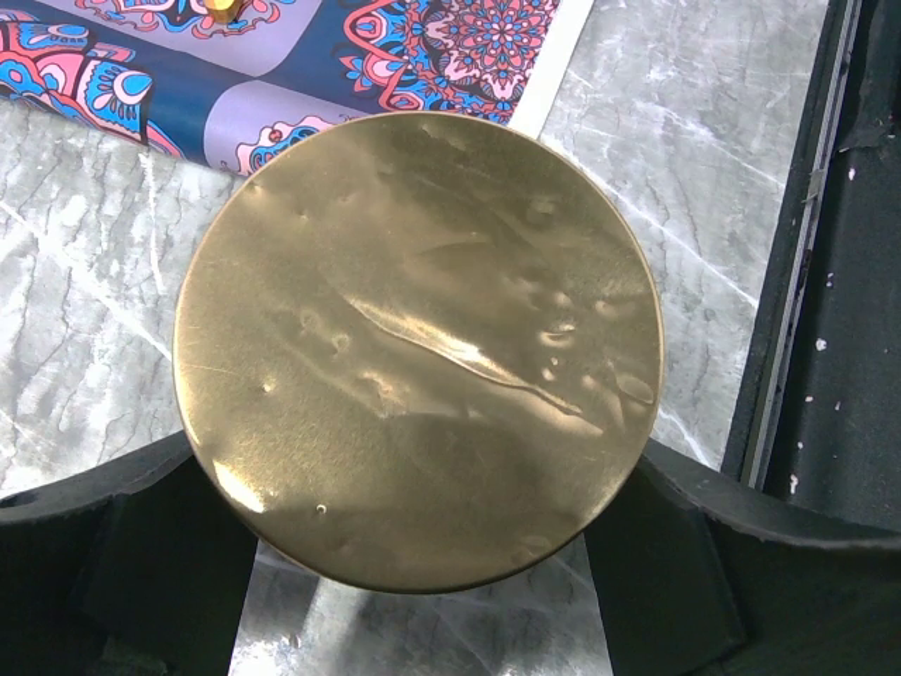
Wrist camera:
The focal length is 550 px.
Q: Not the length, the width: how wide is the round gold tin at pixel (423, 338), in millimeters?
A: Just about 78 millimeters.
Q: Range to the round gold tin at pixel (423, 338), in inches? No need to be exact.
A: Depth: 3 inches.
